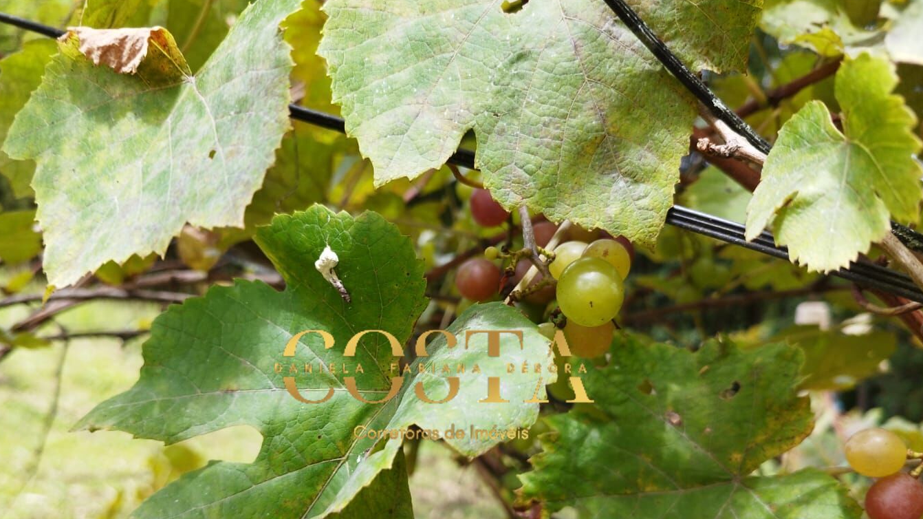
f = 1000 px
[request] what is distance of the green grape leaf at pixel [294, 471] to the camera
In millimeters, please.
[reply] 263
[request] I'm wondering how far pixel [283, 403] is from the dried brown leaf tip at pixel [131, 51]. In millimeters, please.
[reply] 99
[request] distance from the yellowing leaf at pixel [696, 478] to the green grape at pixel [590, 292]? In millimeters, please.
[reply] 74
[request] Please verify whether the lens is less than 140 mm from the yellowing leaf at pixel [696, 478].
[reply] no
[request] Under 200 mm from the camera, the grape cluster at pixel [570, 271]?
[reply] no
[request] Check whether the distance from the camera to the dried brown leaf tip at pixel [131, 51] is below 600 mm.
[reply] yes
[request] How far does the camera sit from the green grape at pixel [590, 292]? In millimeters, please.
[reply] 244
